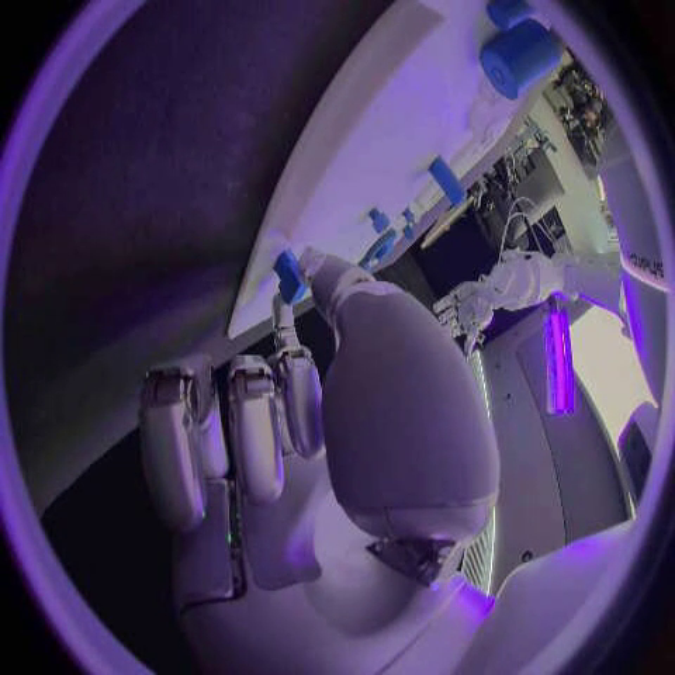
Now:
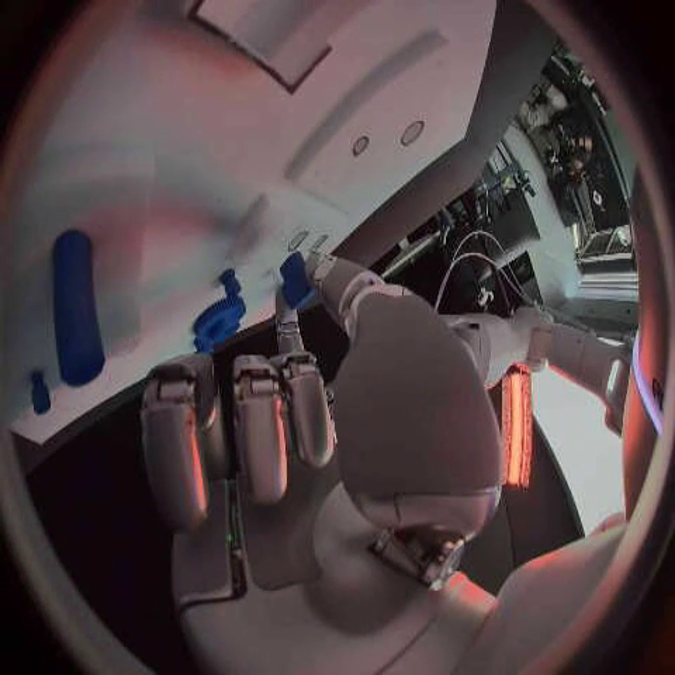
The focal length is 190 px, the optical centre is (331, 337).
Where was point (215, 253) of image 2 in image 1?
[412, 200]
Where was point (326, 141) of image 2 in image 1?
[463, 155]
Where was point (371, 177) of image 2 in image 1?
[465, 167]
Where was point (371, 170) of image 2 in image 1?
[467, 164]
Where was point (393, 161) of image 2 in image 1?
[475, 158]
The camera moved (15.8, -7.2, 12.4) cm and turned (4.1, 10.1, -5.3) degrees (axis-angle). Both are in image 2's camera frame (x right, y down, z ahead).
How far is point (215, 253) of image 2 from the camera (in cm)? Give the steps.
Same point in image 1: (412, 200)
Lens distortion: too large to triangulate
Estimated depth ≈ 11.3 cm
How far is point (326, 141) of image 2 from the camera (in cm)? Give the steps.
Same point in image 1: (463, 155)
Lens distortion: too large to triangulate
Estimated depth ≈ 8.6 cm
